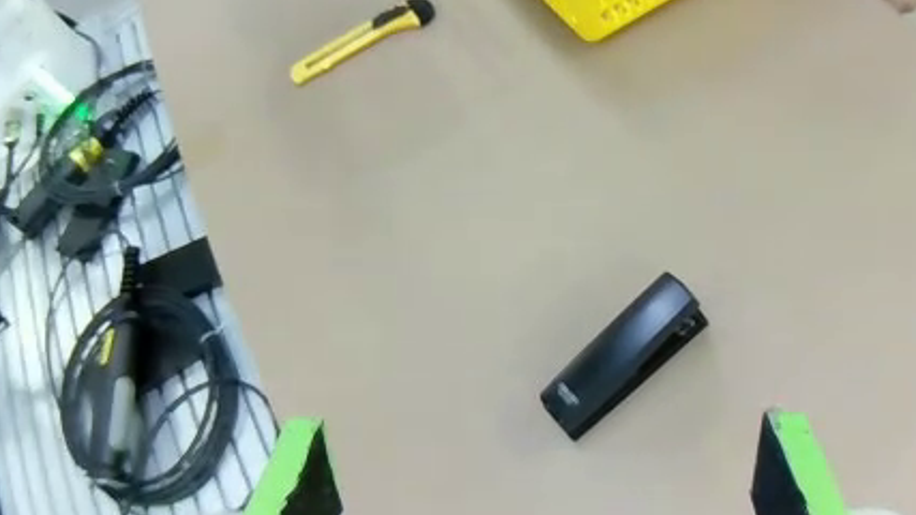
Question: Suppose the picture is rotated 270 degrees clockwise. Is the black stapler then in the bottom or top half?
Answer: top

Question: Would taping a card over the right half of the image leave the black stapler mostly uncovered?
Answer: no

